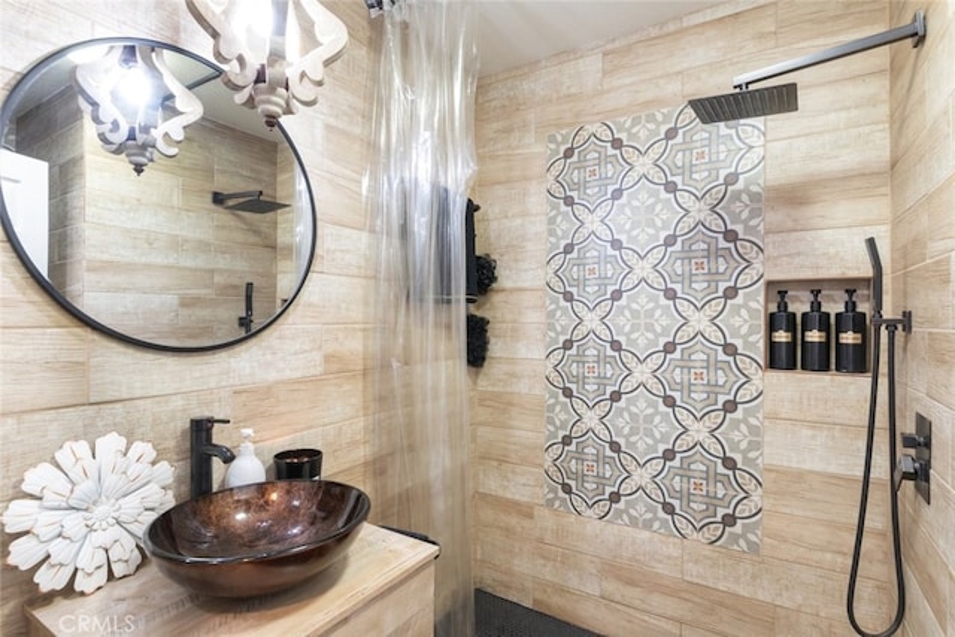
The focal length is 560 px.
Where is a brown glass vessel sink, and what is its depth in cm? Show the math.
Position in the image: (257, 534)
Opposite edges: (152, 555), (367, 513)
Size in the image = sqrt((367 - 152)**2 + (555 - 513)**2) = 219 px
Physical size ~ 42.4 cm
Distance = focal length * physical size / size in the image = 560 * 42.4 / 219 = 108.4 cm
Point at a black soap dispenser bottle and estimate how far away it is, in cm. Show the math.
Position in the image: (851, 337)
Opposite edges: (849, 372), (851, 290)
Size in the image = sqrt((851 - 849)**2 + (372 - 290)**2) = 82 px
Physical size ~ 21.8 cm
Distance = focal length * physical size / size in the image = 560 * 21.8 / 82 = 148.9 cm
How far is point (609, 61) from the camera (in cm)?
185.9
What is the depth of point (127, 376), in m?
1.118
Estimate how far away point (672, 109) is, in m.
1.745
